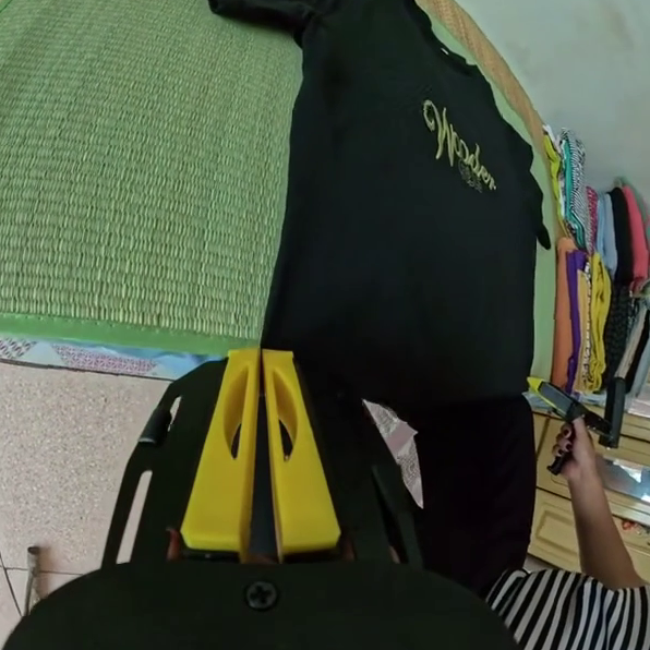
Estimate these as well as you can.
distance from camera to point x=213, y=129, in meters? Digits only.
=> 0.166
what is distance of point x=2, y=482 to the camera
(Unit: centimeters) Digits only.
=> 33.7
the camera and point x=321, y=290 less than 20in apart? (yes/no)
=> Yes
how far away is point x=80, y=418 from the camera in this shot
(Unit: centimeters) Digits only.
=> 46.6
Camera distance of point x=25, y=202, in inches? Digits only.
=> 4.0
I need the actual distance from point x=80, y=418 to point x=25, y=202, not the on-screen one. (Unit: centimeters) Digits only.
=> 55.9
